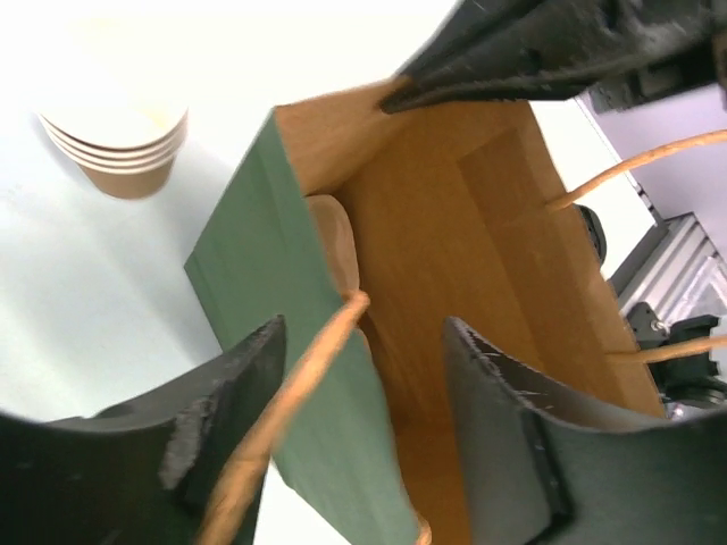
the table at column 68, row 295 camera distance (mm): 345
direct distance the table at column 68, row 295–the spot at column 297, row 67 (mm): 309
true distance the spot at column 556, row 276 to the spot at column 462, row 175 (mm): 72
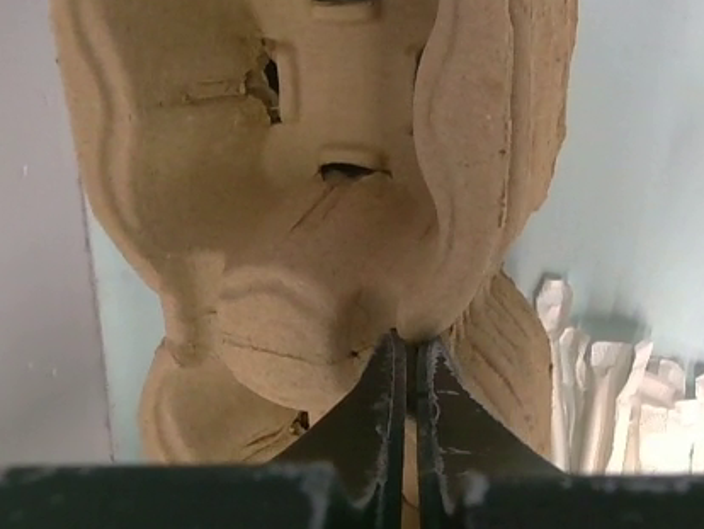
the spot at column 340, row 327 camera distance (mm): 139
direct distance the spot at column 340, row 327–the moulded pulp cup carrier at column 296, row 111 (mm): 58
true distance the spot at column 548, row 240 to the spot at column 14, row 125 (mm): 248
